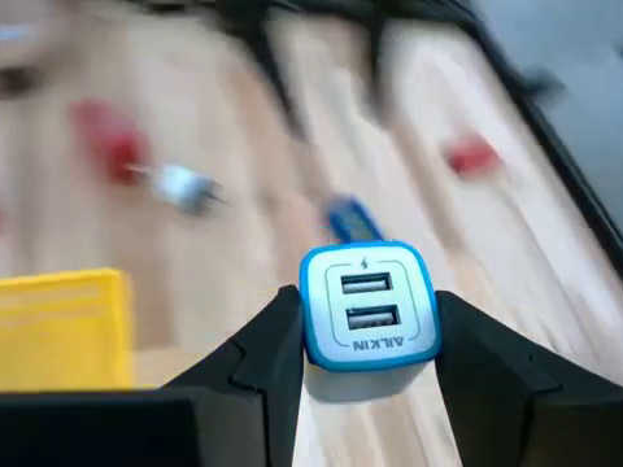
Camera distance of the blue-and-white USB charger at (367, 308)?
1) 6.6 cm
2) 9.9 cm
3) 4.4 cm
Answer:
2) 9.9 cm
Give me the range from the camera to the point at (95, 139).
1) 3.9 cm
2) 16.7 cm
3) 8.1 cm
4) 34.4 cm
Answer:
4) 34.4 cm
Please verify whether the lens is less than 4 cm from the point at (251, 361).
1) No
2) Yes
Answer:
1) No
As seen in the photo, which lies farther from the camera: the point at (449, 214) or the point at (61, 372)?
1) the point at (449, 214)
2) the point at (61, 372)
Answer:
1) the point at (449, 214)
The point at (595, 262) and the point at (525, 306): distance?
1) 23.3 cm
2) 13.7 cm
Answer:
2) 13.7 cm
Which one is more distant from the lens: the point at (595, 262) or the point at (322, 214)?
1) the point at (595, 262)
2) the point at (322, 214)
Answer:
1) the point at (595, 262)
Can you tell how far the point at (525, 306) is from the camera?
1) 79.1 cm
2) 42.3 cm
Answer:
2) 42.3 cm
Estimate how far the blue-and-white USB charger at (367, 308) lies from the point at (95, 139) in the physical scene.
1) 32.2 cm
2) 21.5 cm
3) 48.0 cm
4) 71.7 cm
Answer:
1) 32.2 cm
